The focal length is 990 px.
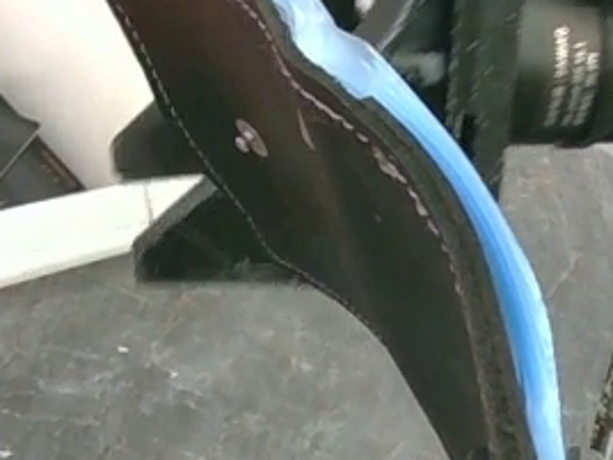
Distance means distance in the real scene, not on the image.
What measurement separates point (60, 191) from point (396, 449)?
0.635ft

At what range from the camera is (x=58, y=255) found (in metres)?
0.45

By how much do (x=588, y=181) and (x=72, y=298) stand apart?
1.254ft

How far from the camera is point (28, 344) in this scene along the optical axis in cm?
44.5

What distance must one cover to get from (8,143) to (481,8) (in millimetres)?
308

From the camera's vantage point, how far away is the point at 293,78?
136mm

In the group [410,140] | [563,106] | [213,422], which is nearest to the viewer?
[410,140]

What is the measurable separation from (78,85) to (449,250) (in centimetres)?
40.3

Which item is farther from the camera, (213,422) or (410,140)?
(213,422)

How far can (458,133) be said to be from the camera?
26.1 centimetres

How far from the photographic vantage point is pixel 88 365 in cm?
44.5

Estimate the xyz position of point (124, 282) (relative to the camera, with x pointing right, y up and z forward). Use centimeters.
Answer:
(-8.0, -2.6, 48.8)

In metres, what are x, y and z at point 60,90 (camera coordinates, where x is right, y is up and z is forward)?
(-0.108, 0.062, 0.509)

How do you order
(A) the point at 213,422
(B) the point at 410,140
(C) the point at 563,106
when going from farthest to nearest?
(A) the point at 213,422 > (C) the point at 563,106 > (B) the point at 410,140

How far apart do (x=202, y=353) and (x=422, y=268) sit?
34.7cm

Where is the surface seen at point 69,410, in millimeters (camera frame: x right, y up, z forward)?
(-92, -74, 425)

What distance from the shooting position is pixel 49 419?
41.9 cm

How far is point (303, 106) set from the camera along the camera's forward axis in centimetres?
13.9

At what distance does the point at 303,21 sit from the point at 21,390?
0.33 metres

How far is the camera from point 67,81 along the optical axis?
50.4cm

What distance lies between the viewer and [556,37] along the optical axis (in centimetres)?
28.4
